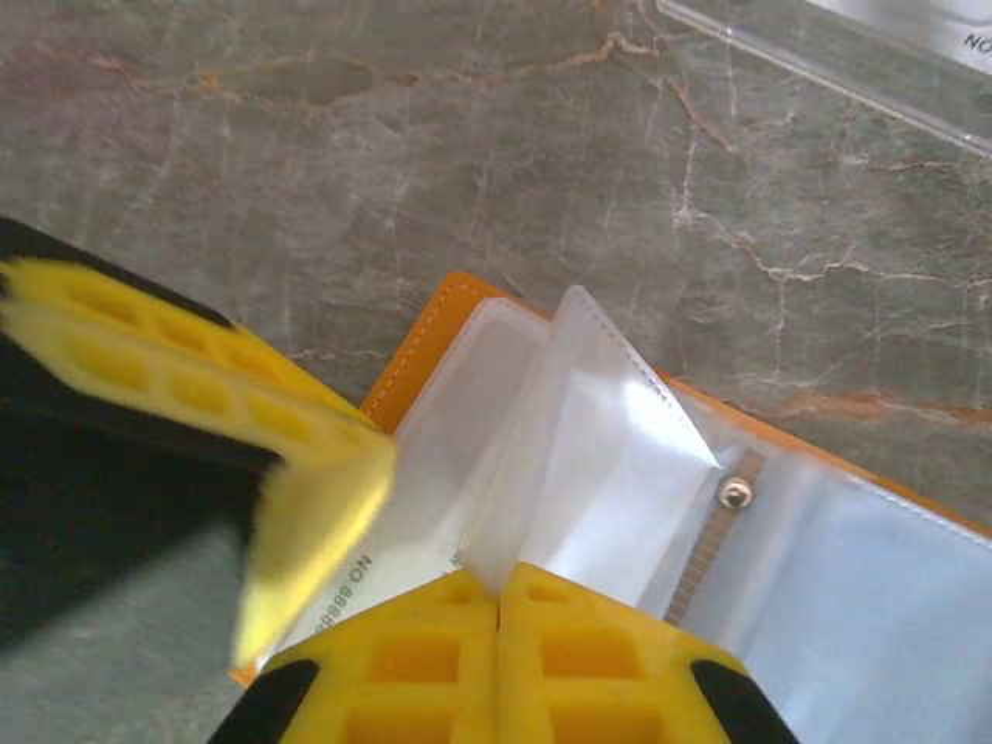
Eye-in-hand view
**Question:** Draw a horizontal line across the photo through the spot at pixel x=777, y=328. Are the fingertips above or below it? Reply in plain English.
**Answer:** The fingertips appear below the spot at pixel x=777, y=328 in the photo.

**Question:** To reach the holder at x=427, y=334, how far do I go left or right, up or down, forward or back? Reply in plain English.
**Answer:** The TCP reaches the holder at x=427, y=334 after a tool-frame translation of 19 millimeters left, 15 millimeters up and 68 millimeters forward.

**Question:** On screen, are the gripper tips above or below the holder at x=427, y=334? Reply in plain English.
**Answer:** The gripper tips appear below the holder at x=427, y=334 in the camera image.

